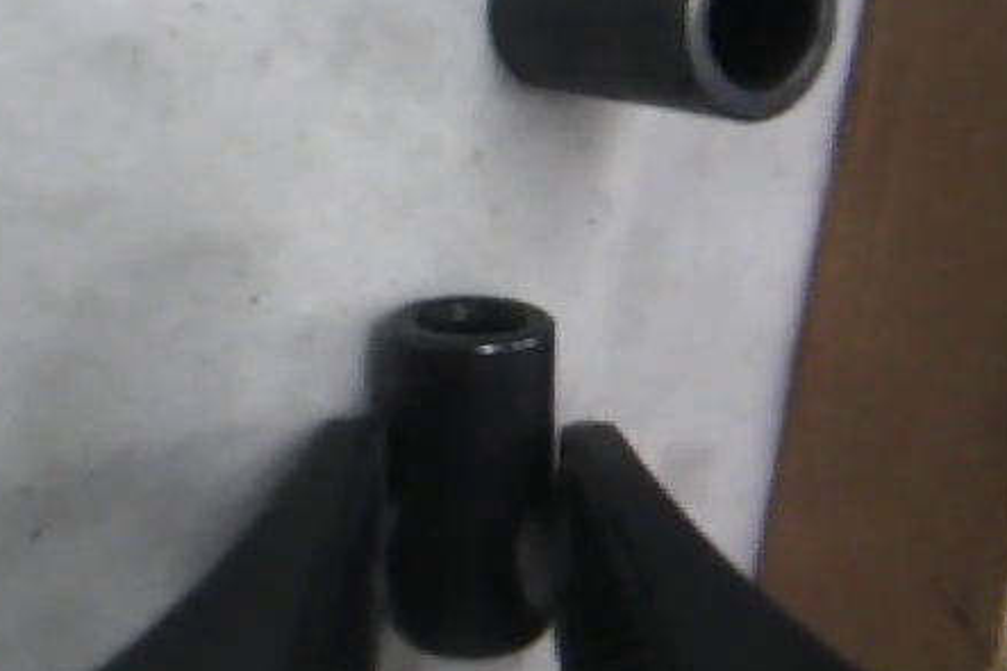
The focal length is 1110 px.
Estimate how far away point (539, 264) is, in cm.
12.5
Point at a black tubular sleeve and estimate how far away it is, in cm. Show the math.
Location: (469, 378)
Edges: (461, 296), (461, 658)
Size in pixels = 658 - 296 = 362 px
Actual size ~ 3.6 cm
Distance from the camera = focal length * actual size / size in pixels = 1110 * 3.6 / 362 = 11.0 cm
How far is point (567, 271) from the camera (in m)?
0.127
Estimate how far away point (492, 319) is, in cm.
11.7
